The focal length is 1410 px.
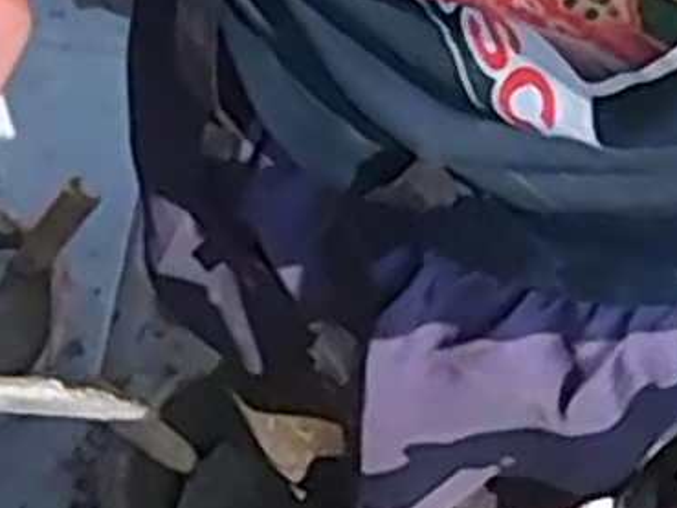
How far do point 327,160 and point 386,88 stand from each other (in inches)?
2.92

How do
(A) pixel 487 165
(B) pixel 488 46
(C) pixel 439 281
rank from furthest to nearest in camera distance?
(C) pixel 439 281
(A) pixel 487 165
(B) pixel 488 46

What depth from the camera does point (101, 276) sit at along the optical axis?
1523 mm

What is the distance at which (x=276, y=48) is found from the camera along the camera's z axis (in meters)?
0.515

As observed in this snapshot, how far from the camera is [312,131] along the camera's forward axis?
0.523 m

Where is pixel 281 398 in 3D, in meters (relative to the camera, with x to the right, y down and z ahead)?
(-0.055, 0.140, 1.362)

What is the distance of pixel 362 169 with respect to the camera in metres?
0.515

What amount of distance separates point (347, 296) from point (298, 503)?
0.812 metres

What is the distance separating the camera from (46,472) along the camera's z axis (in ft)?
4.731

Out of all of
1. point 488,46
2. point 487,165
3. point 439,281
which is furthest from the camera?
point 439,281

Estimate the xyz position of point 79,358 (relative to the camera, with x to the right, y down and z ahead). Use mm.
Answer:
(-269, 109, 1470)

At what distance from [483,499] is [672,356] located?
36.5 centimetres

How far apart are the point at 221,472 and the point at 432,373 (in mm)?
712

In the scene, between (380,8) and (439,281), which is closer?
(380,8)

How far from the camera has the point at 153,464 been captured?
131.1 centimetres

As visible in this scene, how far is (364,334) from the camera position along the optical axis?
2.160 ft

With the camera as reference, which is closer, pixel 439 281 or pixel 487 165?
pixel 487 165

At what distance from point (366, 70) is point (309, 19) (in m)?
0.026

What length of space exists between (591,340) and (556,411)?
0.294 ft

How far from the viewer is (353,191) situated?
52.4cm

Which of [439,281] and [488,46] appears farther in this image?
[439,281]

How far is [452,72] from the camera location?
0.425 m

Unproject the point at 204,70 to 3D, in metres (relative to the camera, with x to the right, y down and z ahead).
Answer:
(-0.052, -0.071, 0.546)
